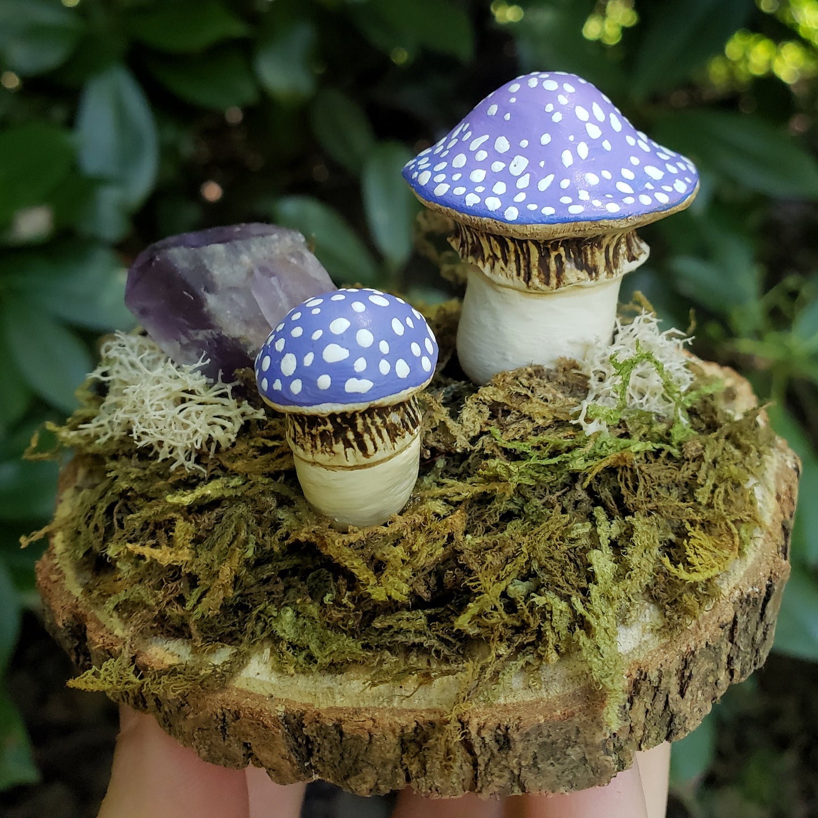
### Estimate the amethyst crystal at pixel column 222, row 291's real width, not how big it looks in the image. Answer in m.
~0.031 metres

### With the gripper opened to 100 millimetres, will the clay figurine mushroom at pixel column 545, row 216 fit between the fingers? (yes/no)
yes

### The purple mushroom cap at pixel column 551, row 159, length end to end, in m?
~0.056 metres

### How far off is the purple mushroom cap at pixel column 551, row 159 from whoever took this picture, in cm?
~22.0 centimetres

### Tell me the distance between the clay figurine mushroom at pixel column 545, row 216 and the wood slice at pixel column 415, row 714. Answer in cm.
~9.7 centimetres

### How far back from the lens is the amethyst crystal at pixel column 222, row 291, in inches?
~9.5 inches

